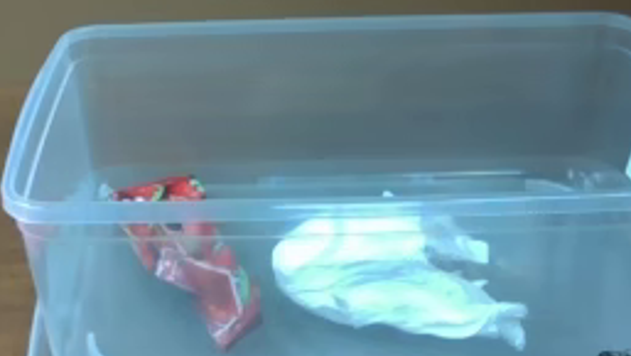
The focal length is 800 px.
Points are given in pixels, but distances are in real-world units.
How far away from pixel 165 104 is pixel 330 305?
0.182 m

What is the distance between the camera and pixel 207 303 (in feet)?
1.023

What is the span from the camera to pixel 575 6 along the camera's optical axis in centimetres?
64.9

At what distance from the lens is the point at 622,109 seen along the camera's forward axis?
46.0cm

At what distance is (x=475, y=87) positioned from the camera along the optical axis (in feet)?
1.542

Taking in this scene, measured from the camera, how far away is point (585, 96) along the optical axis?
0.479 m

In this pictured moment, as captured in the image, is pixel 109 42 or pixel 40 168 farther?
pixel 109 42

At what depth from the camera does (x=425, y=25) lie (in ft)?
1.460

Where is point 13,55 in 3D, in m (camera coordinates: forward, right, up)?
(0.584, -0.233, 0.094)

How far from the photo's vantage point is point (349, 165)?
49.3cm

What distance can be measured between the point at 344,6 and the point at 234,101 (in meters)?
0.192

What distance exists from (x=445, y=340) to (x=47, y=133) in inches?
7.44

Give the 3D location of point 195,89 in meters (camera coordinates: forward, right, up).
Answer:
(0.447, -0.069, 0.050)

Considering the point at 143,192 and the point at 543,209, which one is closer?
the point at 543,209

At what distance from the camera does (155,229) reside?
287 millimetres

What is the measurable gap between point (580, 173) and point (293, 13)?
239 mm

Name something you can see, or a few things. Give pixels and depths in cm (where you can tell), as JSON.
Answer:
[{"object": "red wrapper", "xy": [187, 254], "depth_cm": 29.6}, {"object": "white tissue", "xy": [389, 268], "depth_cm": 31.6}, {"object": "clear tub", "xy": [406, 47]}]

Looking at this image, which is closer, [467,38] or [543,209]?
[543,209]
